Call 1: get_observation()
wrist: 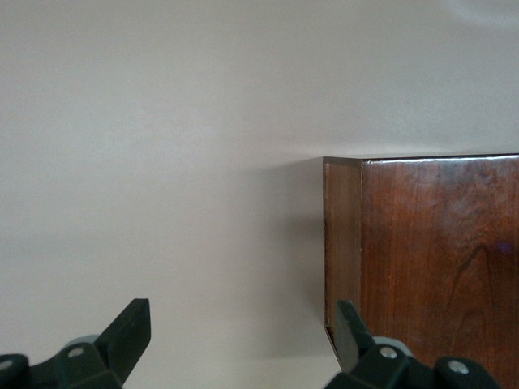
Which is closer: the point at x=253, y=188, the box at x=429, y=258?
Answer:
The box at x=429, y=258
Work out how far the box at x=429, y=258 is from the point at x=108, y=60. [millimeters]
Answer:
Around 603 millimeters
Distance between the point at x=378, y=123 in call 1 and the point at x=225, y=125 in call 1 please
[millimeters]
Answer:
Around 284 millimeters
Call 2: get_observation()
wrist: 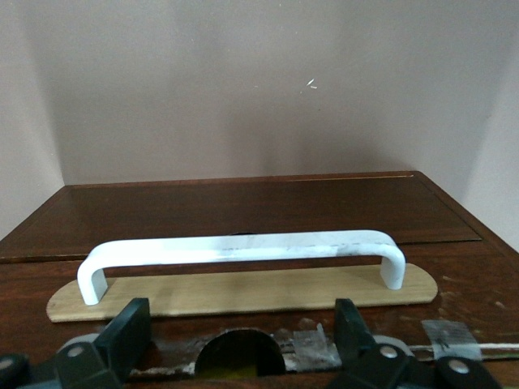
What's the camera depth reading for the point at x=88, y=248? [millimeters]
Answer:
Around 209 millimeters
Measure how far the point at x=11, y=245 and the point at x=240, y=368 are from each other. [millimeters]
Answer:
Around 187 millimeters
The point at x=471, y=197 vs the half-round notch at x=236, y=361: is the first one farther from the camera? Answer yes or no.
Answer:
Yes
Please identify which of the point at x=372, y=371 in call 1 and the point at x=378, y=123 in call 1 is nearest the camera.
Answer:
The point at x=372, y=371 in call 1
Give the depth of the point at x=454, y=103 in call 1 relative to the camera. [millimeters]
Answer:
Around 582 millimeters
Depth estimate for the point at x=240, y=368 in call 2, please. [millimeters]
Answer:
Around 137 millimeters
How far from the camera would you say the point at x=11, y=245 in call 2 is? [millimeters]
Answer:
Around 215 millimeters
